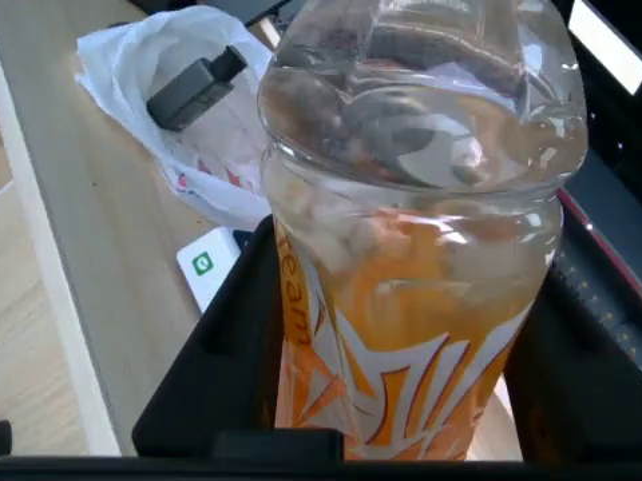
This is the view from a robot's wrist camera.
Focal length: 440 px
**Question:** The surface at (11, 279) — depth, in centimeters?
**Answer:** 35.5 centimeters

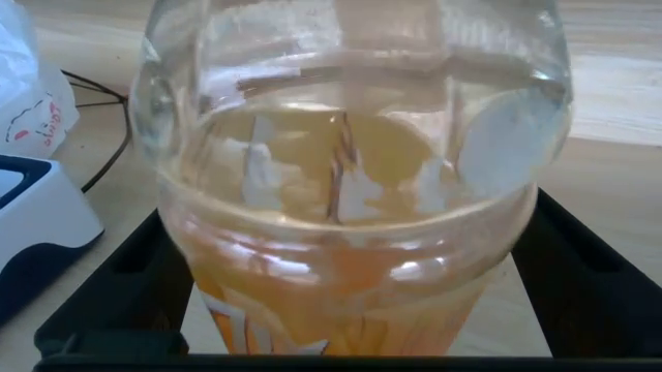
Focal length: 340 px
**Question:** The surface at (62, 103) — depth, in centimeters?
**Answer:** 39.3 centimeters

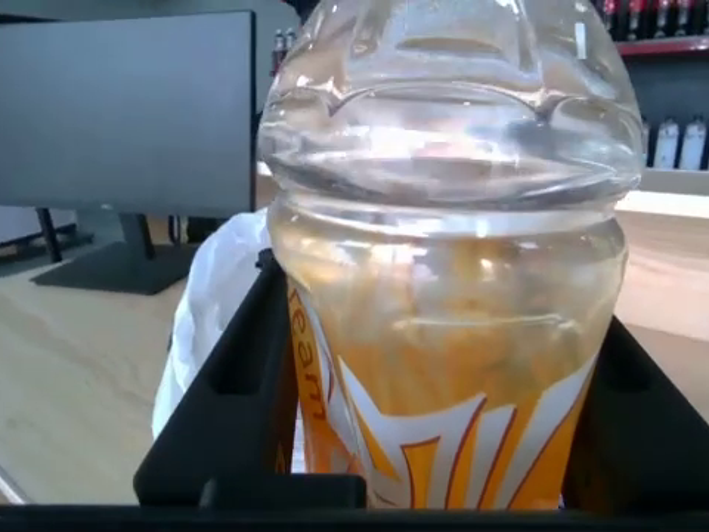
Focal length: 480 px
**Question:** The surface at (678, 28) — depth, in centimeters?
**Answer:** 149.8 centimeters

